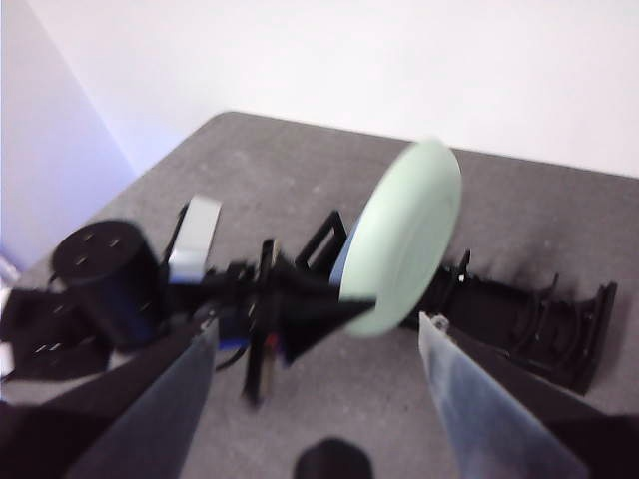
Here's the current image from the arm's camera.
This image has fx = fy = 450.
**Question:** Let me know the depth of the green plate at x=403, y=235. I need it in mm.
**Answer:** approximately 379 millimetres

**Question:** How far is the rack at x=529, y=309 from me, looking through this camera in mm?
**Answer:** approximately 612 millimetres

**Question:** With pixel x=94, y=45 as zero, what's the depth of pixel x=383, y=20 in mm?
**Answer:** approximately -488 millimetres

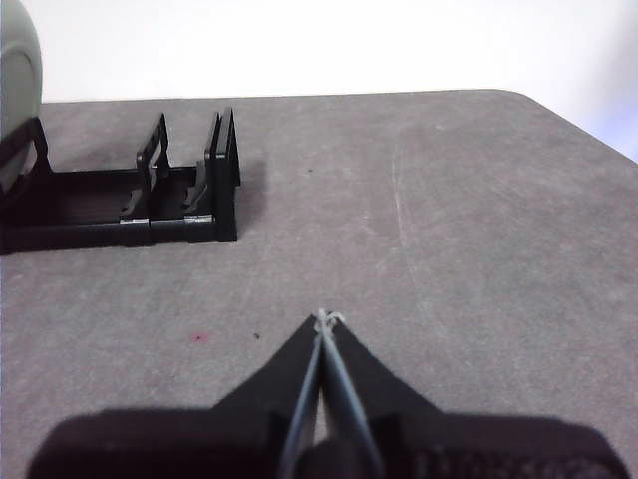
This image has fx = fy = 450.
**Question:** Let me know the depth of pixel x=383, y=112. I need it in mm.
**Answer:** approximately 673 millimetres

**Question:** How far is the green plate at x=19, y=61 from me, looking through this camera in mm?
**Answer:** approximately 355 millimetres

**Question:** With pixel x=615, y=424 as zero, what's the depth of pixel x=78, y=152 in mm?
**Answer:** approximately 302 millimetres

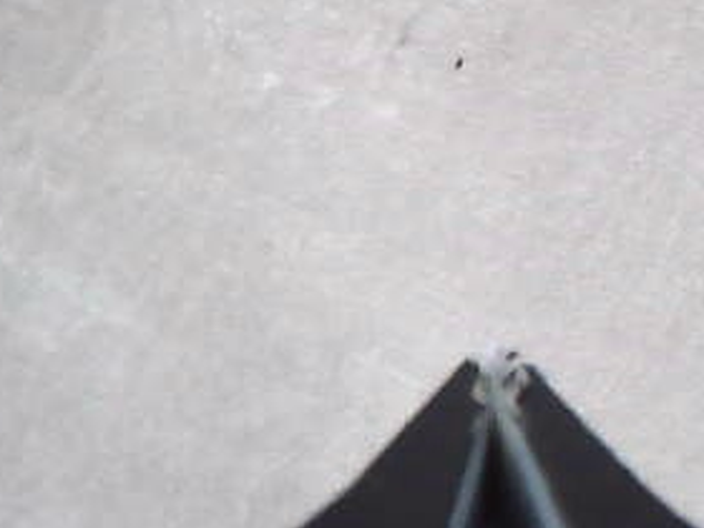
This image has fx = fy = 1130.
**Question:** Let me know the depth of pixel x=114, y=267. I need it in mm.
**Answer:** approximately 456 millimetres

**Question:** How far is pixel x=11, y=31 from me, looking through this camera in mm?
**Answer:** approximately 476 millimetres

